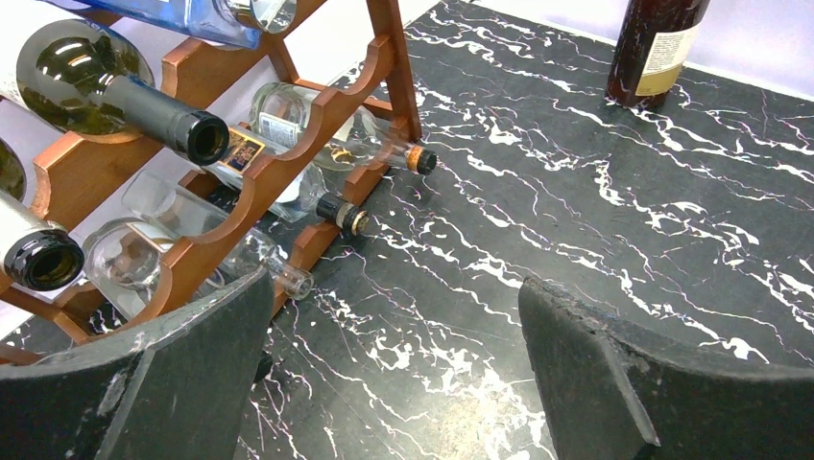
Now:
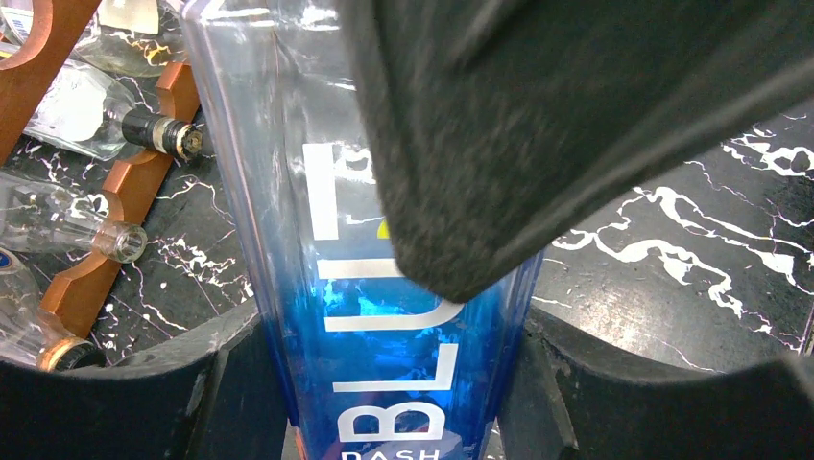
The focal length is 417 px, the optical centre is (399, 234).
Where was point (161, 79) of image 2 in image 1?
[349, 175]
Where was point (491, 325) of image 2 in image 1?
moved
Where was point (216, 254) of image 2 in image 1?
[358, 309]
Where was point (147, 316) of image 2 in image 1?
[296, 344]
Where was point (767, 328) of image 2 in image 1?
out of view
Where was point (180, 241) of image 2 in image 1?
[332, 294]
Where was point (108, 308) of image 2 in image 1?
[269, 330]
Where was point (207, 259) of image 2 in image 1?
[351, 311]
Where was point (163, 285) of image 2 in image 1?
[313, 323]
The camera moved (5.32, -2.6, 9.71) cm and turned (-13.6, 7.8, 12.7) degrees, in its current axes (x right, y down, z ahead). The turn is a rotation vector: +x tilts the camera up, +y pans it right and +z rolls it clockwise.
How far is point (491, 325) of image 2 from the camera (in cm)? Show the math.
Match in image 1: it moved, so can't triangulate
Depth ≈ 8.7 cm
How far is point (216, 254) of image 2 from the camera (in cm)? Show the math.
Match in image 1: (358, 309)
Lens distortion: small
Without the rotation = (358, 309) rotated by (13.6, -7.8, -12.7) degrees = (308, 224)
Parallax in x = 308 - 216 = 92 px
Pixels from centre = 308 - 399 = -91 px
Depth = (focal length × move right - pixels from centre × move ahead) / parallax = (417 × 5.32 - (-91) × 9.71) / 92 = (2218.44 - (-883.61)) / 92 = 3102.05 / 92 = 33.7 cm
